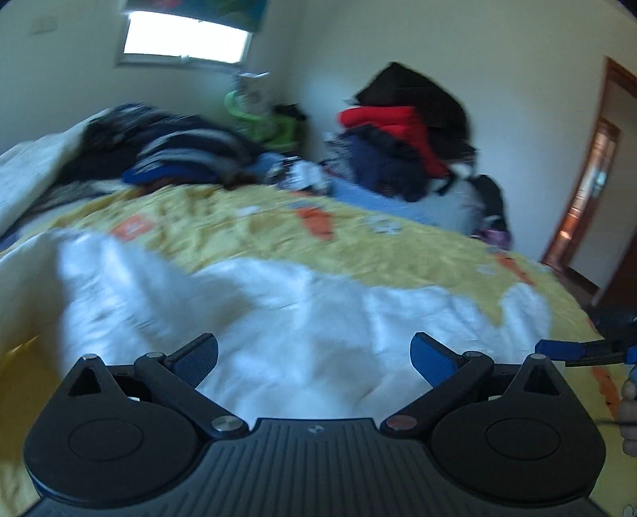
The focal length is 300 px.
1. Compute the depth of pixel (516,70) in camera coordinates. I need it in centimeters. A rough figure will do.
The camera is 141 centimeters from pixel (516,70).
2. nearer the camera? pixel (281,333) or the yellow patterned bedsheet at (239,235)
Pixel (281,333) sits closer.
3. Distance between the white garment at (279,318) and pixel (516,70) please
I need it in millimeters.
About 2309 millimeters.
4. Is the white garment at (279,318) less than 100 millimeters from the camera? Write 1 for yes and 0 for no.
0
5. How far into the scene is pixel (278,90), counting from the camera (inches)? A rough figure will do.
I'd say 97 inches.
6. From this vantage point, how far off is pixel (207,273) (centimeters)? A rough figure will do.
About 36 centimeters.
